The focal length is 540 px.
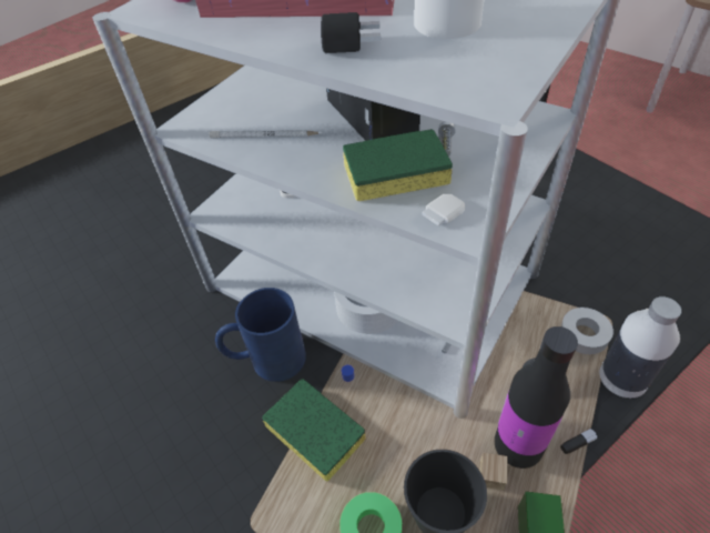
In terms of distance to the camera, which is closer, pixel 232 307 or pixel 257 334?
pixel 257 334

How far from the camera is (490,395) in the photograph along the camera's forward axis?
2.340ft

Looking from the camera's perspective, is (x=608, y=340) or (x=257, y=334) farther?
(x=608, y=340)

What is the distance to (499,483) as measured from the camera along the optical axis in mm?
619

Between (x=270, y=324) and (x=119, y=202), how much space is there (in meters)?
0.461

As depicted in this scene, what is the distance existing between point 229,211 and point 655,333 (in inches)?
22.03

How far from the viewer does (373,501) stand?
615 mm

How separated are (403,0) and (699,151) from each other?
1.988 meters

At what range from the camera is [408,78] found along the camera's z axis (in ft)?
1.410

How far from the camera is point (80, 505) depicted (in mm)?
653

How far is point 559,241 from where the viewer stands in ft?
2.926

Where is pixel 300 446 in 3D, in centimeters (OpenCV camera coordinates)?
(-6.7, 21.9, 65.6)

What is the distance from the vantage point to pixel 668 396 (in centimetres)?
140.5

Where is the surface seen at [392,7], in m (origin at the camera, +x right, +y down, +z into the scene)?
(0.034, -0.239, 0.499)

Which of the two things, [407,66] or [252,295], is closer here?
[407,66]

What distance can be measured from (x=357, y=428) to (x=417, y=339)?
162mm

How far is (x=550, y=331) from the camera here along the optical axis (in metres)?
0.502
